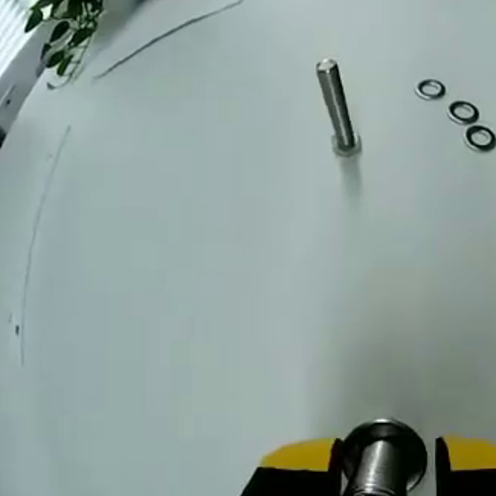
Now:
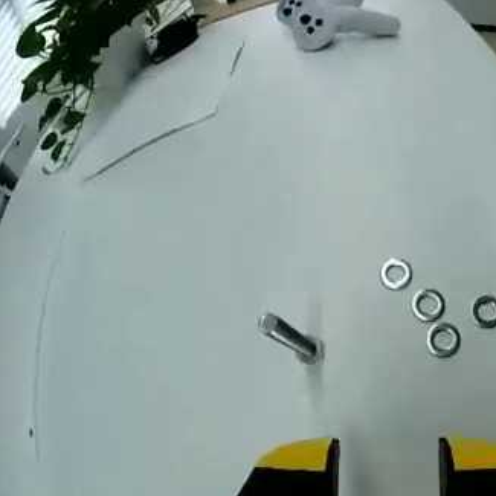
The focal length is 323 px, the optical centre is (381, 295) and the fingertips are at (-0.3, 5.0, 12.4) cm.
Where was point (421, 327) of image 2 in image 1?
[457, 127]
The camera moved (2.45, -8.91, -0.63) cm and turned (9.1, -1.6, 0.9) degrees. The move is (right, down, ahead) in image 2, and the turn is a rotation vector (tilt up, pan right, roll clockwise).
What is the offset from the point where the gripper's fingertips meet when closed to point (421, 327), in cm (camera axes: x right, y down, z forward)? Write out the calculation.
Same point in image 1: (457, 127)
Lens distortion: too large to triangulate
Depth by eye ~ 18.5 cm
Right of the camera = (x - centre x) * depth / focal length = (421 - 381) * 18.5 / 323 = 2.3 cm
Down from the camera = (y - centre y) * depth / focal length = (327 - 295) * 18.5 / 323 = 1.8 cm
Offset = (right, down, depth) - fingertips = (2.3, 1.8, 18.5) - (-0.3, 5.0, 12.4) = (2.6, -3.2, 6.1) cm
Would closing now pinch that exact spot? no
